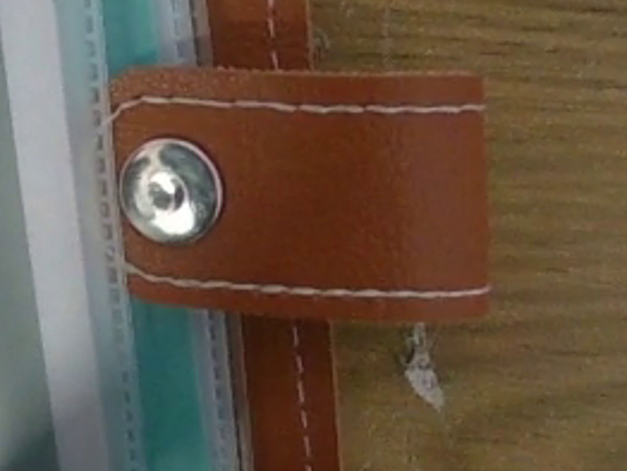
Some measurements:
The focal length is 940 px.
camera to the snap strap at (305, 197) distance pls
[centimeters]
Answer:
8.1 centimeters, roughly.
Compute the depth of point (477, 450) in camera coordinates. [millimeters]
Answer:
Approximately 99 millimeters.
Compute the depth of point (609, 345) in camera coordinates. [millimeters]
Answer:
Point (609, 345) sits about 97 millimeters away.
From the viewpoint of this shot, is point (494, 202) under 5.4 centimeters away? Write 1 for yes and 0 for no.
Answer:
0
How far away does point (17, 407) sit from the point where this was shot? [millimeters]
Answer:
About 88 millimeters.
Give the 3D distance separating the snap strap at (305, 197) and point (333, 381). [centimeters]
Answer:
approx 2.5 centimeters
